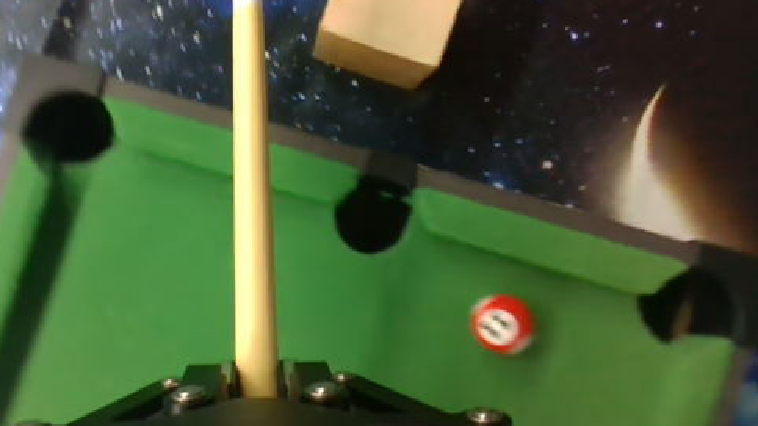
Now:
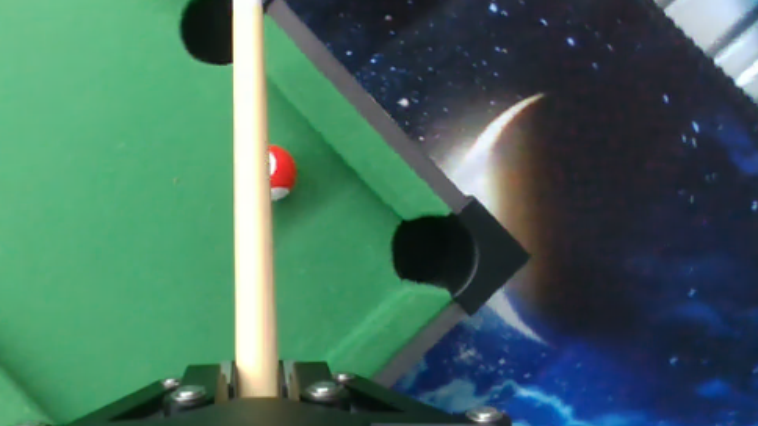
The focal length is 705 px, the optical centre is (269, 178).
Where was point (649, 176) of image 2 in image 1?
out of view
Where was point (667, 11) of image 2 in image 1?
out of view
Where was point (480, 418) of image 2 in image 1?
on the gripper
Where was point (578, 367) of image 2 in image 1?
out of view
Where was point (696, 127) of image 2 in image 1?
out of view
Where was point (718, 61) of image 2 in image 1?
out of view
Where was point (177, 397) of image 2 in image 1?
on the gripper
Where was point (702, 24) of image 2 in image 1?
out of view
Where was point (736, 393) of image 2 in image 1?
out of view
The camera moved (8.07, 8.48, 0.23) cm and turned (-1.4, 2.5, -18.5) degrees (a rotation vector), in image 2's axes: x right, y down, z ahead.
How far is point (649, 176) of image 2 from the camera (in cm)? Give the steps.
In image 1: out of view, so can't triangulate
Depth ≈ 38.7 cm
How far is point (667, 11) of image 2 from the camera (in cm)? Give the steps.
In image 1: out of view, so can't triangulate
Depth ≈ 38.9 cm
